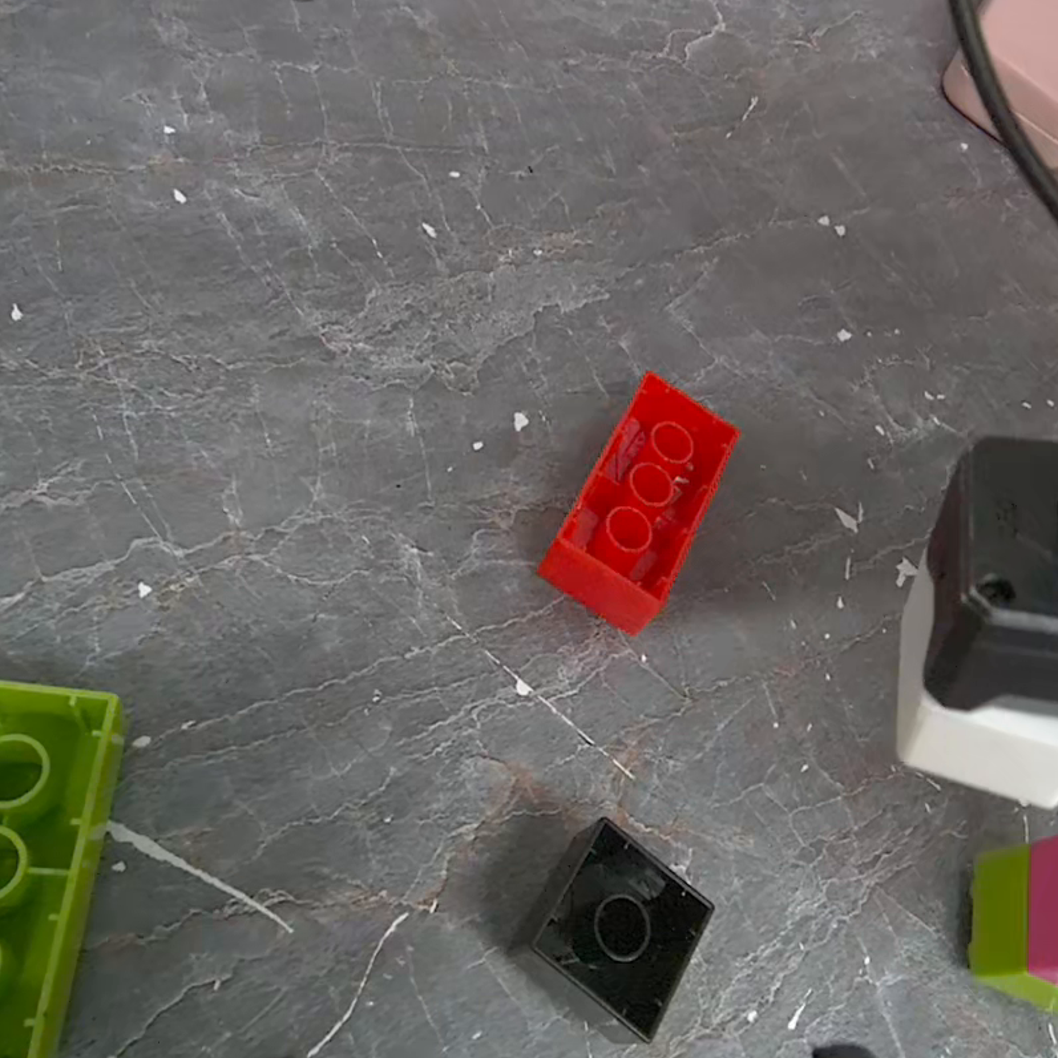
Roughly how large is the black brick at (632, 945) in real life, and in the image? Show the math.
Physical size ≈ 3.5 cm
Edge pixels: (551, 876), (679, 984)
Apparent size = √((679 − 551)² + (984 − 876)²) = 167 px
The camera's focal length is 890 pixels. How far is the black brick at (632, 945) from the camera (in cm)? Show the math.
Depth = focal length × physical size / apparent size = 890 × 3.5 / 167 = 18.7 cm
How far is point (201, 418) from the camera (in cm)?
23.2
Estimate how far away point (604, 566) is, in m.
0.23
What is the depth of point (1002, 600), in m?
0.12
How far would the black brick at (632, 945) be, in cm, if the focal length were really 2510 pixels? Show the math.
Depth = focal length × physical size / apparent size = 2510 × 3.5 / 167 = 52.6 cm
